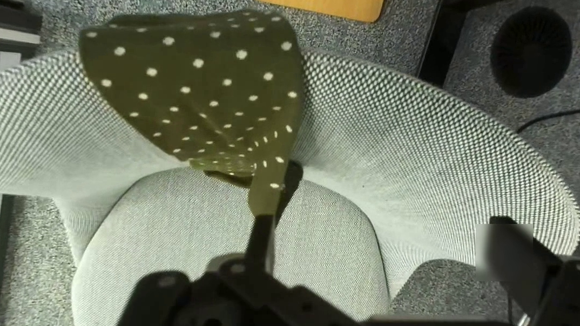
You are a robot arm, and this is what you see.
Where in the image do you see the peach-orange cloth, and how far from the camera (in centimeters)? no peach-orange cloth in this image
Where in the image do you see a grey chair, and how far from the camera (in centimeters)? (419, 129), 20cm
